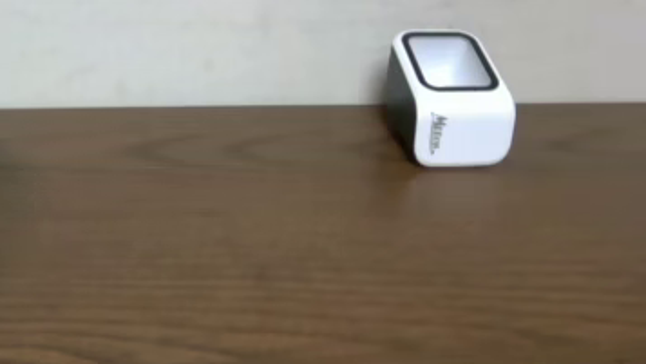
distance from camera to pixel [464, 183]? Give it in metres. Approximately 0.504 metres.
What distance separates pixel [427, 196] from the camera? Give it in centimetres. Approximately 48.1 centimetres.
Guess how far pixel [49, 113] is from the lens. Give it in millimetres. Approximately 558 millimetres.
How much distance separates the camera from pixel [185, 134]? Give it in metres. Approximately 0.542 metres.
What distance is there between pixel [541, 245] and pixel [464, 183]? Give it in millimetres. Approximately 88 millimetres.
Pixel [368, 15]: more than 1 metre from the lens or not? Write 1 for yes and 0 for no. 0
